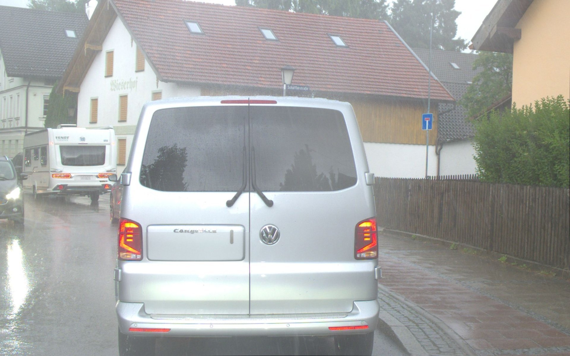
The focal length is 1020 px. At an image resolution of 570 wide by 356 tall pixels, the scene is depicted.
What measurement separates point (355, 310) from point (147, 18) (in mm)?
42028

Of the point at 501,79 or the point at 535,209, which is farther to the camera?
the point at 501,79

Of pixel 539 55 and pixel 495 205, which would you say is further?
pixel 539 55

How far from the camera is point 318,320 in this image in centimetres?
663

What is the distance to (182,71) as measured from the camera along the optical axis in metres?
43.7

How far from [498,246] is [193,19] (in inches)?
1399

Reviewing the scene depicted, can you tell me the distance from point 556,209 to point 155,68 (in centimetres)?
3556

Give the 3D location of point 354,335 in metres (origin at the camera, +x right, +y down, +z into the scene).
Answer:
(0.46, 1.04, 6.60)

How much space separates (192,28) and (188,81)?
5302 millimetres

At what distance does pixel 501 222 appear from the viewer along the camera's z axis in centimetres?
1474

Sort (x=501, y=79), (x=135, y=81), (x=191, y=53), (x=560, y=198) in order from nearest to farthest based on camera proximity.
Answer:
(x=560, y=198), (x=501, y=79), (x=191, y=53), (x=135, y=81)

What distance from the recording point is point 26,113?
2738 inches

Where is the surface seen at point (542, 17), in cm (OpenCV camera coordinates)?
(513, -307, 2008)

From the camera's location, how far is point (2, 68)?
7836cm

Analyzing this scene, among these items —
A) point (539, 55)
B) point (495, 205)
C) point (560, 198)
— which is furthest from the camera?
point (539, 55)

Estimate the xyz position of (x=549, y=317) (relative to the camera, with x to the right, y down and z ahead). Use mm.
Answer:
(2461, 1316, 9409)

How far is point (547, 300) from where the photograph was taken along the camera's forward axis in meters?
10.5

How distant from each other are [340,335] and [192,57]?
3973 cm

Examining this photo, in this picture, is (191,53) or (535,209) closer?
(535,209)

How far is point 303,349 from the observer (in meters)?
6.54

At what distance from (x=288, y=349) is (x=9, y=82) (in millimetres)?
73000

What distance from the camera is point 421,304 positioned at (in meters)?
6.57

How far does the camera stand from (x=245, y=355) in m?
6.58
